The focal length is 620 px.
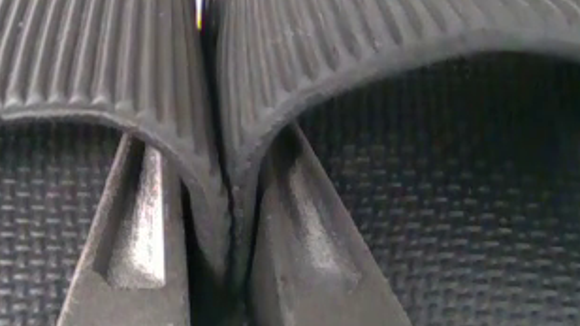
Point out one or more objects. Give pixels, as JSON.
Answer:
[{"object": "black slippers", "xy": [17, 21]}]

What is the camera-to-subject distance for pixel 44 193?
10.3 centimetres

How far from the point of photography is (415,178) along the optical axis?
0.407 feet

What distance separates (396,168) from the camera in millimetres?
125

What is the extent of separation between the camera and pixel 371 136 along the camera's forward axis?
128 millimetres

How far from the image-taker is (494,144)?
134 millimetres

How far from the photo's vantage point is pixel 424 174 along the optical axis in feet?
0.411

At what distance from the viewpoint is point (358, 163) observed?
0.124 m
